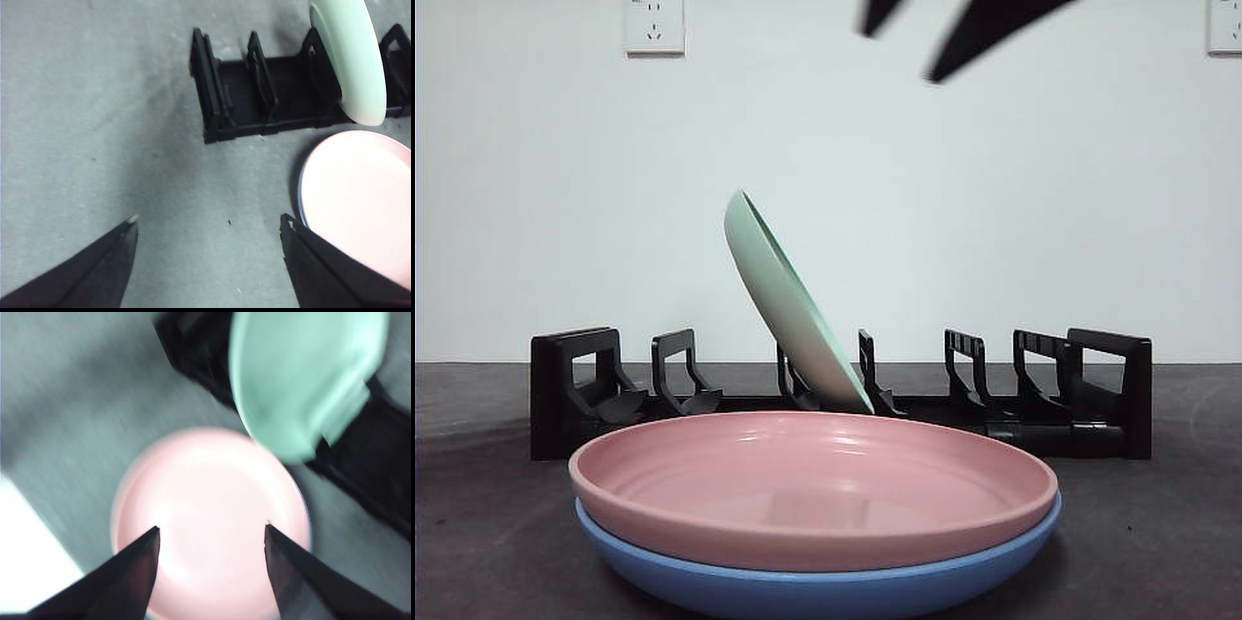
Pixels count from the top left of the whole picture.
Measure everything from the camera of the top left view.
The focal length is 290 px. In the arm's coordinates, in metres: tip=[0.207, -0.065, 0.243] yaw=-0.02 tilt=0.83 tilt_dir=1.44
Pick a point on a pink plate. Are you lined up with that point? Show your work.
Pink plate: pixel (359, 199)
Spot straight below the gripper: (187, 271)
Offset right in the image: about 0.220 m
Offset up in the image: about 0.088 m
Image right, in the arm's axes = (cos(yaw), sin(yaw)) = (cos(-0.02), sin(-0.02)) = (1.000, -0.020)
Image up, in the arm's axes = (-sin(yaw), cos(yaw)) = (0.020, 1.000)
Move = offset right * image right + offset up * image up = 0.220 * (1.000, -0.020) + 0.088 * (0.020, 1.000) = (0.222, 0.084) m
New position = tip + move = (0.207, -0.065) + (0.222, 0.084) = (0.429, 0.019) m
Distance to move = sqrt(0.222^2 + 0.084^2) = 0.237 m
Lined up (within 0.02 m)? 0.237 >= 0.02, so no
